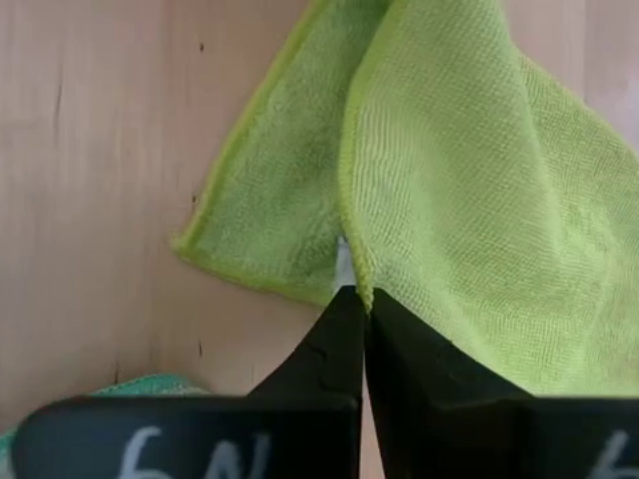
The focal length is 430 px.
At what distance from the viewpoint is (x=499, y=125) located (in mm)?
155

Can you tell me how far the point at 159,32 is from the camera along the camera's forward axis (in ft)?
0.42

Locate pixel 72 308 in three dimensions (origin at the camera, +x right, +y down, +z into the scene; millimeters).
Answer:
(-68, 19, 120)

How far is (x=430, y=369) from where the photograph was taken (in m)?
0.07

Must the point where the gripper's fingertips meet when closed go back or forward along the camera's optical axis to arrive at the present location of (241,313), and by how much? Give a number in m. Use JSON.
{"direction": "forward", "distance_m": 0.029}

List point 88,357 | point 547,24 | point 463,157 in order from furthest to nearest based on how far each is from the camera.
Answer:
point 547,24 → point 463,157 → point 88,357

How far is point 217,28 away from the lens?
5.31 inches

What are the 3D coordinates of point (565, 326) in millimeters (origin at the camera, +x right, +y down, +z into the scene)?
(109, 39, 189)

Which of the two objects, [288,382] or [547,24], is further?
[547,24]

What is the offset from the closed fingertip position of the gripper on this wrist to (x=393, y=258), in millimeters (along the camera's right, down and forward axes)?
(13, -11, 33)

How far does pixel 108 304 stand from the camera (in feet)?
0.40

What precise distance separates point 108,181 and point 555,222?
0.17 metres

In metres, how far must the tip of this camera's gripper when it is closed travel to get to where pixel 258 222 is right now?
0.05

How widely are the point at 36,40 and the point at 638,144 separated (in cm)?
26.1

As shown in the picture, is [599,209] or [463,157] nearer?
[463,157]

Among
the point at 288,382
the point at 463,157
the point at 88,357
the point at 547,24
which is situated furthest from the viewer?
the point at 547,24

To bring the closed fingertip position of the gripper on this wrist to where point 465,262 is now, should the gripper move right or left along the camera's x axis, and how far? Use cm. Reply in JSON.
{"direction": "right", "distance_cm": 4.4}

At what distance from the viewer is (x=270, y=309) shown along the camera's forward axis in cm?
14.2

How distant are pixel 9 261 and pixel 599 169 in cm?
23.4

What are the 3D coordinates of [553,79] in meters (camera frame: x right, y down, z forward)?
(0.103, -0.070, 0.186)

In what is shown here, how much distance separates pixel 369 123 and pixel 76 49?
3.48 inches

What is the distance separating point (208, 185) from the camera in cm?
13.2

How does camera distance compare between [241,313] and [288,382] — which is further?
[241,313]

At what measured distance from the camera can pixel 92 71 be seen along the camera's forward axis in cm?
12.1

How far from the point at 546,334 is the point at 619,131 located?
0.11m

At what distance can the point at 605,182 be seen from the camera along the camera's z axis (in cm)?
20.2

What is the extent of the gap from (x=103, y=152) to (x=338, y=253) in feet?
0.25
